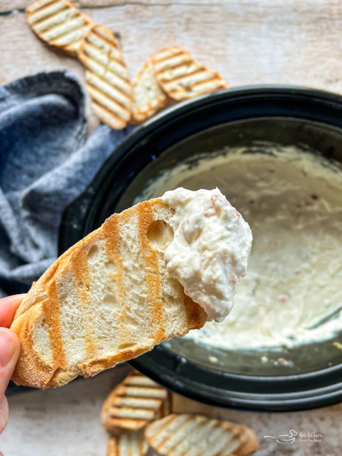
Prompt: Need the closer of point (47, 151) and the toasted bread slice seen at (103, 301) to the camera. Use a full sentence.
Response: Looking at point (47, 151) and the toasted bread slice seen at (103, 301), the camera sits closer to the toasted bread slice seen at (103, 301).

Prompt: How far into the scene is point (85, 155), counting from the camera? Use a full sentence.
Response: The range from the camera to point (85, 155) is 329 mm.

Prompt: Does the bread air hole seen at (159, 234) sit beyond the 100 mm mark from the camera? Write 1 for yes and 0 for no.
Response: 1

